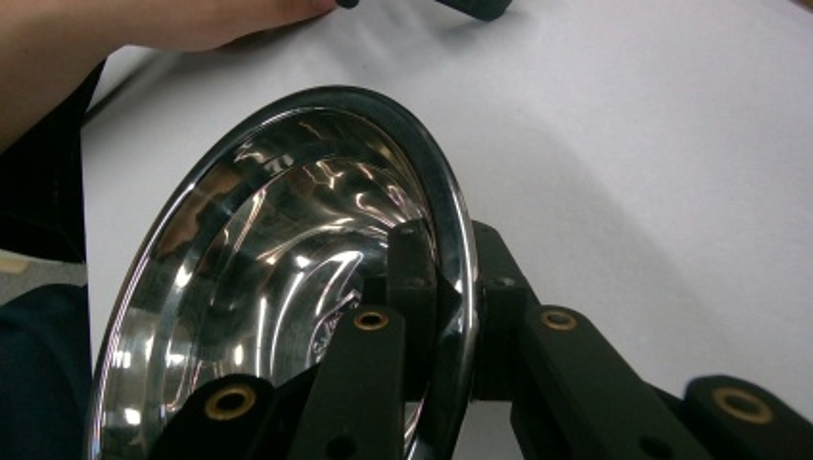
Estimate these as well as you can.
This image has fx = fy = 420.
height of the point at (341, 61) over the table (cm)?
0.0 centimetres
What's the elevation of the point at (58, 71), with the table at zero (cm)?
4.5 centimetres
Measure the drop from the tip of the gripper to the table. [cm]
3.5 centimetres
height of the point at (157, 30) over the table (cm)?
4.3 centimetres
